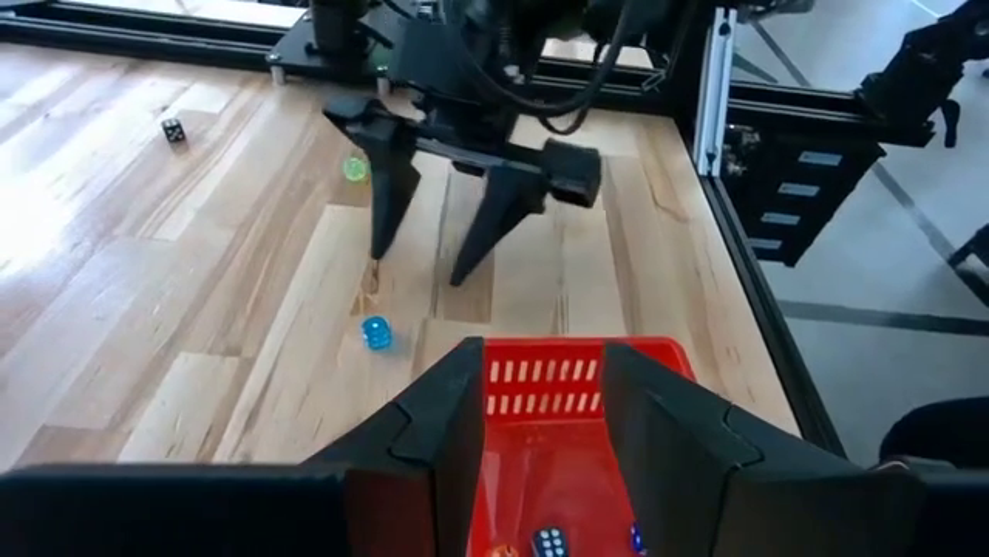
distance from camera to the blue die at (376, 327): 11.6 inches.
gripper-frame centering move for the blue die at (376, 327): 3.2 inches left, then 2.8 inches down.
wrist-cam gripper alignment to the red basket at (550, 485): 0.6 inches right, then 5.0 inches down.
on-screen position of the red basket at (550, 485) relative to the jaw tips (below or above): Below.
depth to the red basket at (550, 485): 9.9 inches.
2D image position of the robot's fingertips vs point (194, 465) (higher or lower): Higher.
